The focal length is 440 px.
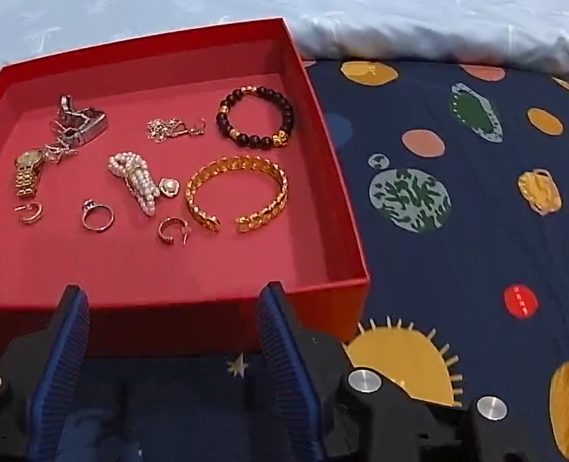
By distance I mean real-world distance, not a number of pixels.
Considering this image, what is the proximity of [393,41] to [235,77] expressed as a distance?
0.138m

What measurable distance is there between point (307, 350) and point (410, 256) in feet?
0.495

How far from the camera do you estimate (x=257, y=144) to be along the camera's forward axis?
286 mm

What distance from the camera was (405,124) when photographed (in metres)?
0.304

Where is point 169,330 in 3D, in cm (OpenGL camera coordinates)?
(-4.5, -4.1, -17.4)

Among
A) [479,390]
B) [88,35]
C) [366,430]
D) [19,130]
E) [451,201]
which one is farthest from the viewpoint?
[88,35]

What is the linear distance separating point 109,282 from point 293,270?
97 mm

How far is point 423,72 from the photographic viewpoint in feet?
1.136

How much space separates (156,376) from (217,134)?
0.571 ft

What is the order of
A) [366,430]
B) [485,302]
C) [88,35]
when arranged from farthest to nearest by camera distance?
[88,35] > [485,302] > [366,430]

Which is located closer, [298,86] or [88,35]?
[298,86]

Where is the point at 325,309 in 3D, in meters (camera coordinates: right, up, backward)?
(0.017, -0.030, -0.173)

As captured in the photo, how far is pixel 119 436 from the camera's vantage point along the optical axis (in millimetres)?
171

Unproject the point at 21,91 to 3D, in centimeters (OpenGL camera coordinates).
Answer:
(-21.9, 11.8, -31.6)

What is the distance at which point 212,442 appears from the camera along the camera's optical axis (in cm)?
17.2

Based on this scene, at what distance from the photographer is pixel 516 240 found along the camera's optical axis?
23.7cm

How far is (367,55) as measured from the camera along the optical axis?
0.351m

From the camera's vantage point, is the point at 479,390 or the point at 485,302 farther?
the point at 485,302

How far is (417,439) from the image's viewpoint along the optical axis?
7.1 cm

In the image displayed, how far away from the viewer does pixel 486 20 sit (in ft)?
1.163

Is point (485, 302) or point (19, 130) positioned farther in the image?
point (19, 130)

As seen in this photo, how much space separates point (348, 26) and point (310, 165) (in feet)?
0.489

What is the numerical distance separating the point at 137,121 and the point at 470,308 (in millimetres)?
259
